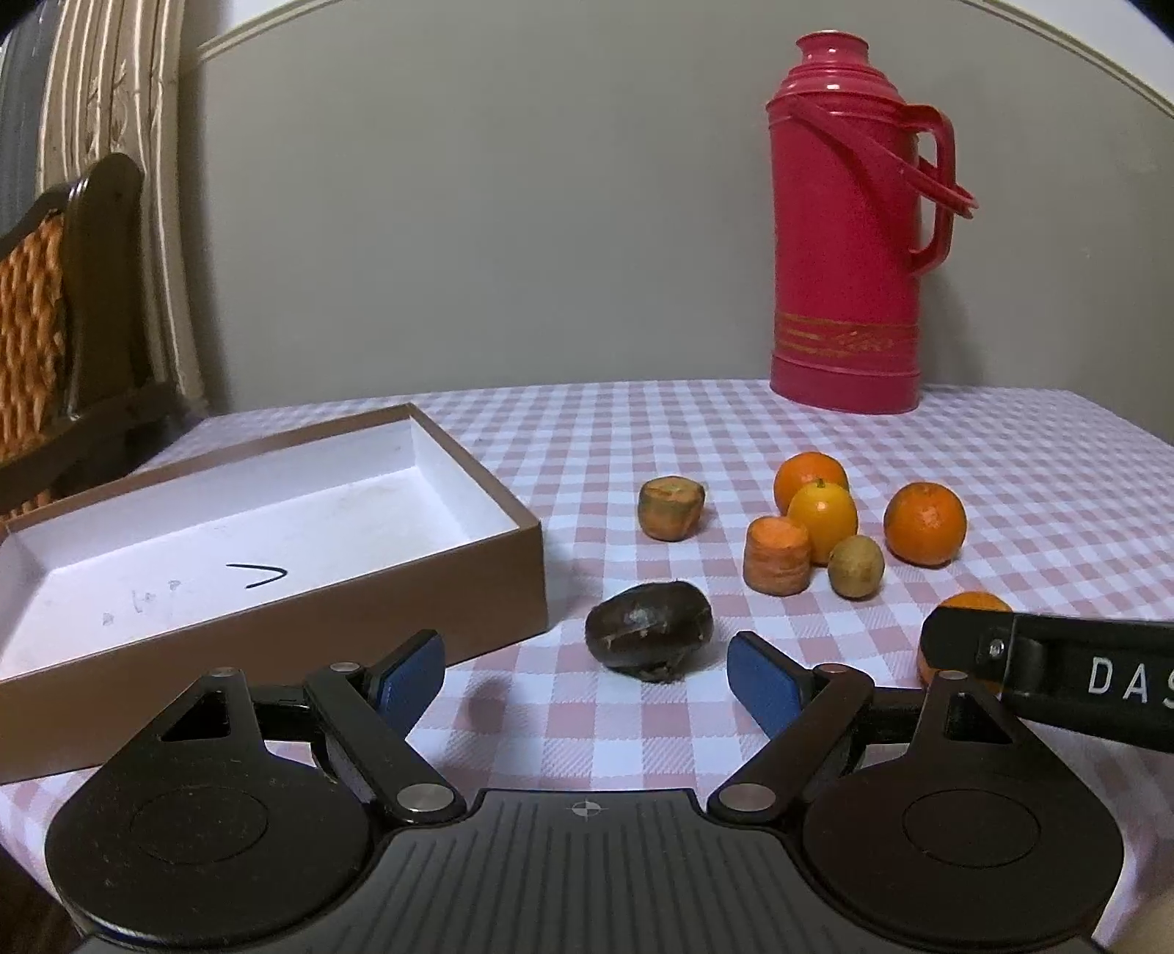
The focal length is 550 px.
**After turning this image 90 degrees to the left, is the small orange at (817, 468) in the top or bottom half? Return JSON.**
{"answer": "top"}

**Would the test x < width / 2 evaluate to true for the shallow brown box at (389, 531)? Return JSON.**
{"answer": "yes"}

